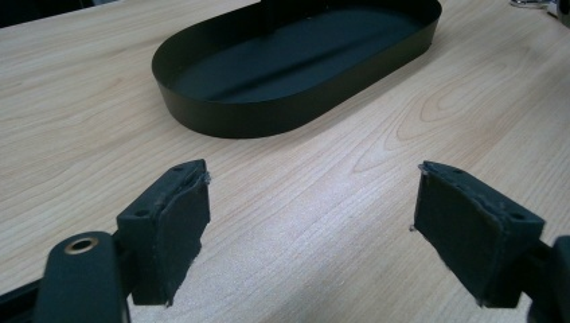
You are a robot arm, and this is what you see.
**Question:** What is the depth value of point (420, 255)?
**Answer:** 5.7 inches

**Question:** how much further is point (311, 34) than point (402, 80) from the cam
**Answer:** 2.5 inches

**Question:** Looking at this photo, what's the depth of the tray @ (269, 117)?
**Answer:** 7.8 inches

